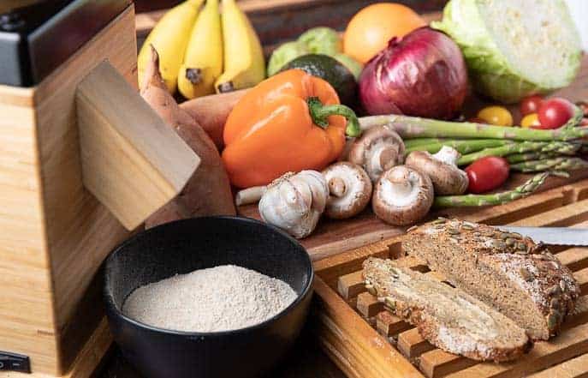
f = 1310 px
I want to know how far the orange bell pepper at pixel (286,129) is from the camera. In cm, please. about 104.2 centimeters
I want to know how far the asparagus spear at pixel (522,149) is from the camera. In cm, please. about 109.8 centimeters
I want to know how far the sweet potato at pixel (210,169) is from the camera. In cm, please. about 102.2 centimeters
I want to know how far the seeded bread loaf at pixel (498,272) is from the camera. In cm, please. about 90.6 centimeters
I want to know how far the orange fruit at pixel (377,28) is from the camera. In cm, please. about 123.9 centimeters
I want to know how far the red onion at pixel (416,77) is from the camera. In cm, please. about 113.1 centimeters
